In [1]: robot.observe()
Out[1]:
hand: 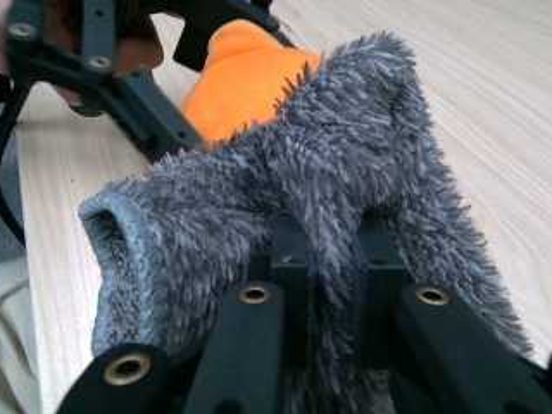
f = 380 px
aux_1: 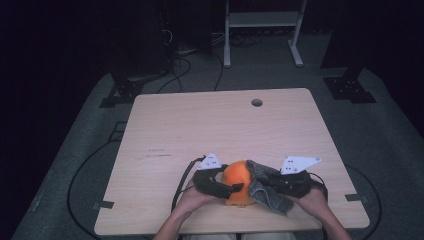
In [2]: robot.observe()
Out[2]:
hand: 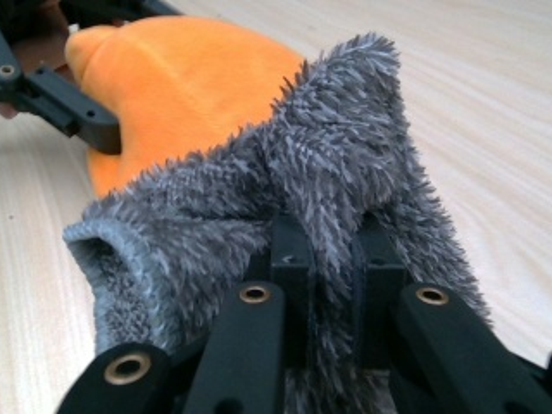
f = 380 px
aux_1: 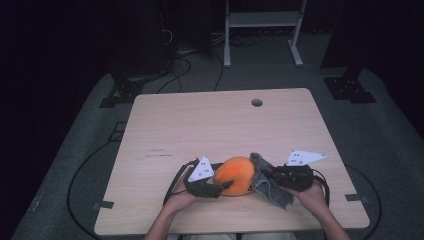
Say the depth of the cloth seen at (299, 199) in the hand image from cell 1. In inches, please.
3.4in

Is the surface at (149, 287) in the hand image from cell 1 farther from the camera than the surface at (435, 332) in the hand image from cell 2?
Yes

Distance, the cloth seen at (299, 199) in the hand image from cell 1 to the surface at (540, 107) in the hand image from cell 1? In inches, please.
11.7in

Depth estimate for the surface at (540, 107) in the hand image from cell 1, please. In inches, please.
11.4in

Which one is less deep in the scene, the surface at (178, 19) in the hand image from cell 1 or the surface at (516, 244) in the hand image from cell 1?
The surface at (516, 244) in the hand image from cell 1

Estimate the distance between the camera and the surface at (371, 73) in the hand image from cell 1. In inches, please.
3.5in

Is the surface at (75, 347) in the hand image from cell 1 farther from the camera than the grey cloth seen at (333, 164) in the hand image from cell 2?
Yes

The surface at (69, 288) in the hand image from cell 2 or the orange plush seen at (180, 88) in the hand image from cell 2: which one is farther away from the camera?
The surface at (69, 288) in the hand image from cell 2

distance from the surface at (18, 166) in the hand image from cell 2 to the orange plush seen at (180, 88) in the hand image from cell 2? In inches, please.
9.1in

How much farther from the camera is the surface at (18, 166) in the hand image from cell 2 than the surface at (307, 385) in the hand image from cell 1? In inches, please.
8.0in

